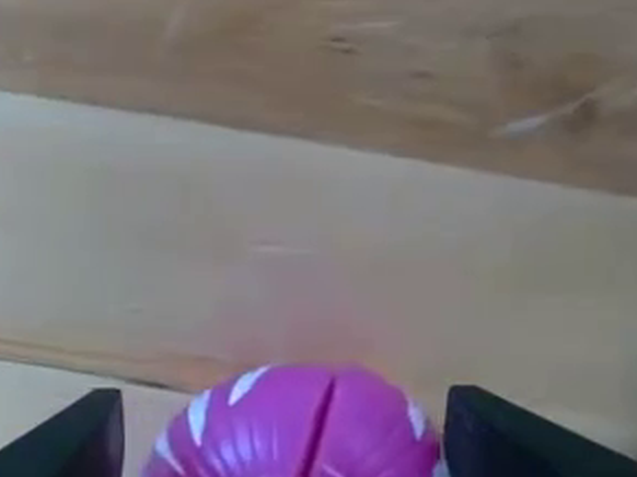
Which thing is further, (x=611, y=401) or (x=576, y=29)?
(x=611, y=401)

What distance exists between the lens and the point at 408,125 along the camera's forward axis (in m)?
0.117

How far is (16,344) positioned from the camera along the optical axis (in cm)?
12.7

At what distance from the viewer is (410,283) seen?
0.129 m

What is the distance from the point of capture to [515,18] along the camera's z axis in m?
0.112

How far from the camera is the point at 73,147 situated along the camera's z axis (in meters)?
0.113

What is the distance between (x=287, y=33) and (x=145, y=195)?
3.5 cm

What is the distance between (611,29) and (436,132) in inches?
1.13

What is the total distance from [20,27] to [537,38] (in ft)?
0.256

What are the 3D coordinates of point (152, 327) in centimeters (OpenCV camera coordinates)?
(-3.1, 1.6, 12.8)

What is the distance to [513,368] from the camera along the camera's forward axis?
139 mm

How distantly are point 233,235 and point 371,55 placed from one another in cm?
3.7

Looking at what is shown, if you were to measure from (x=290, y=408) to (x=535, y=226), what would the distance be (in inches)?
2.10

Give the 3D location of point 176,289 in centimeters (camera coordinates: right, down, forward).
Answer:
(-2.6, 0.9, 12.5)

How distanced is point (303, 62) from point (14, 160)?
0.163 feet

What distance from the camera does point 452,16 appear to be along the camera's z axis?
0.111 metres

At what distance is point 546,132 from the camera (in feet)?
0.395

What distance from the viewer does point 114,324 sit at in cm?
12.7

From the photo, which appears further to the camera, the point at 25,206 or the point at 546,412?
the point at 546,412

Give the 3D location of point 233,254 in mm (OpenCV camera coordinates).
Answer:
(-15, 3, 124)

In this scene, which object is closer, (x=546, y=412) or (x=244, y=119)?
(x=244, y=119)
